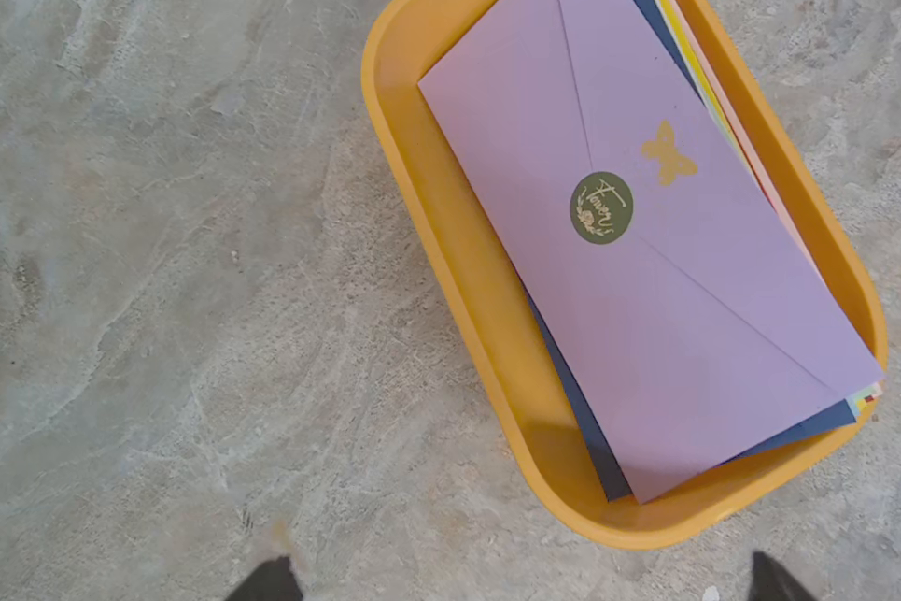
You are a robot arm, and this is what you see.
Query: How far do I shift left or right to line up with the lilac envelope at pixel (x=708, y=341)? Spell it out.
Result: Three inches right.
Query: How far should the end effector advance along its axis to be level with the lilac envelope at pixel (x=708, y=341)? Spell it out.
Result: Six inches.
